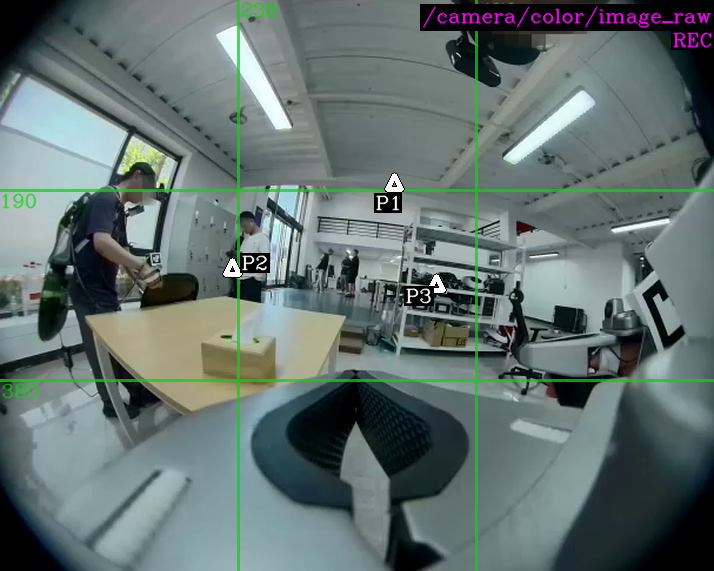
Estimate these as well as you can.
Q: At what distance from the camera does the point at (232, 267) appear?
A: 2.60 m
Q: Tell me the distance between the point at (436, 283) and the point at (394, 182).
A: 1.77 m
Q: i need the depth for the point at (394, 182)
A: 2.65 m
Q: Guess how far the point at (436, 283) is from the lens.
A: 2.36 m
